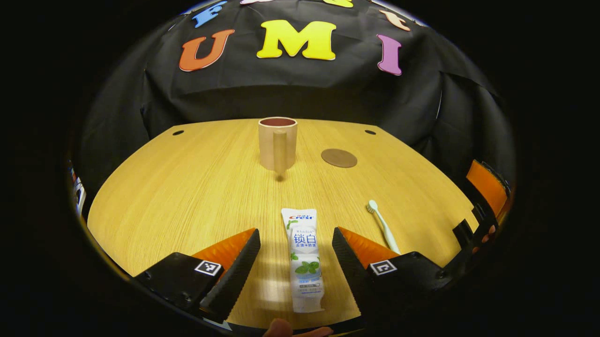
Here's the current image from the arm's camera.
[request] Is there a desk in this image?
[reply] yes
[request] Is there a round coaster in this image?
[reply] yes
